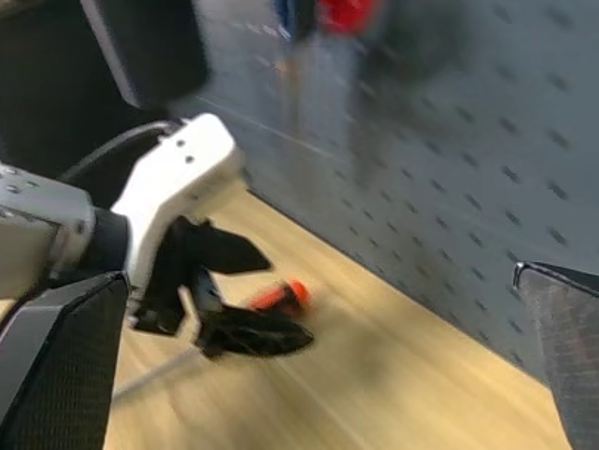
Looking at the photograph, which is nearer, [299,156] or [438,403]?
[438,403]

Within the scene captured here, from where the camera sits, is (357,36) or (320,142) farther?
(320,142)

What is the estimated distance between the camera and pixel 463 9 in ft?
0.802

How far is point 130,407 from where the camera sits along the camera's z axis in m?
0.386

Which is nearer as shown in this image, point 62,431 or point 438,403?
point 62,431

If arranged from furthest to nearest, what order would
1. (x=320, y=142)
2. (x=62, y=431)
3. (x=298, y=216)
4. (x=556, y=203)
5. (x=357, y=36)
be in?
(x=298, y=216)
(x=320, y=142)
(x=357, y=36)
(x=556, y=203)
(x=62, y=431)

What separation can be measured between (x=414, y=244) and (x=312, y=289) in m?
0.099

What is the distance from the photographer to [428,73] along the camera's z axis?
27.9cm

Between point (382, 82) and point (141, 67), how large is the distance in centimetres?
15.3

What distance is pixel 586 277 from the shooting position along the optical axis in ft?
0.310

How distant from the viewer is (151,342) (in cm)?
43.2

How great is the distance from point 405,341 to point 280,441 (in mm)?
101

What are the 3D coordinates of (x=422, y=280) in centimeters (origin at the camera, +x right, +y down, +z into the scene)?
(7.8, 3.6, 37.7)

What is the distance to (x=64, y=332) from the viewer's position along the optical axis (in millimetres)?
77

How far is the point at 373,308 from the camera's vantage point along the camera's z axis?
40.2 cm

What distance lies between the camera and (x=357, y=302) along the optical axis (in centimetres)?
41.0

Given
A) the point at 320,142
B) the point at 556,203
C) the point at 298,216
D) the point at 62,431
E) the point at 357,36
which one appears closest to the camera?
the point at 62,431

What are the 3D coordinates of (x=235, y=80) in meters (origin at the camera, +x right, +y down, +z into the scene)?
(-0.051, -0.116, 0.472)

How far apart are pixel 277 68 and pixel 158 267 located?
16.6 centimetres

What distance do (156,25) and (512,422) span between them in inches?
11.91

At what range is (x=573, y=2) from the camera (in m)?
0.206

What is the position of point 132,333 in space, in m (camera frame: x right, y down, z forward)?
(-0.130, 0.085, 0.446)

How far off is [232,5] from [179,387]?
0.270 m
